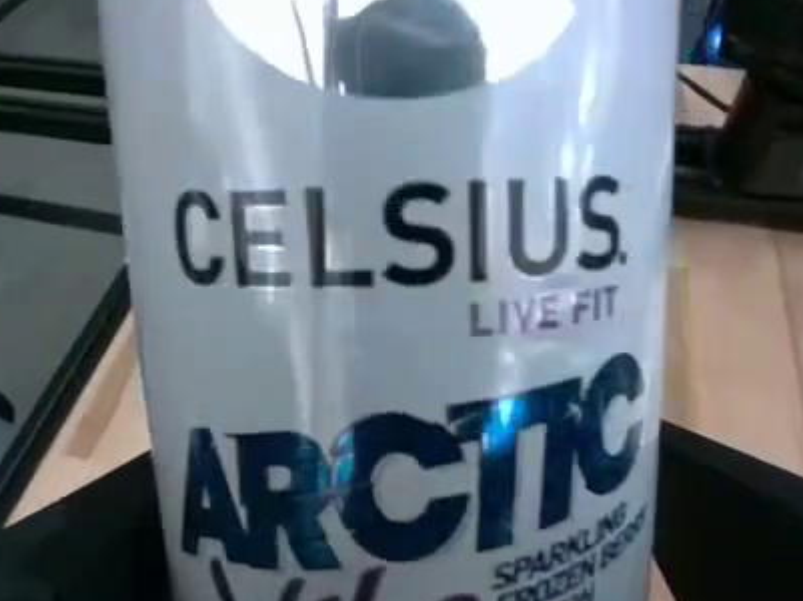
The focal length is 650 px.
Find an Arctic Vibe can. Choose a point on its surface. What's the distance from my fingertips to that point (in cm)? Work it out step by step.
Where the fingertips would meet: at (445, 450), depth ~ 10.9 cm
Arctic Vibe can: at (393, 143), depth ~ 5.5 cm
Ahead = object depth - fingertip depth = 5.5 - 10.9 = -5.4 cm
Right of the fingertips ~ -1.0 cm
Down from the fingertips ~ -3.5 cm
Total distance = sqrt(ahead**2 + right**2 + down**2) = sqrt((-5.4)**2 + (-1.0)**2 + (-3.5)**2) = 6.5 cm
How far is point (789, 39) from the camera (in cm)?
33.1
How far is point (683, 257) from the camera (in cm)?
39.9
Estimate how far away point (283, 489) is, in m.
0.060
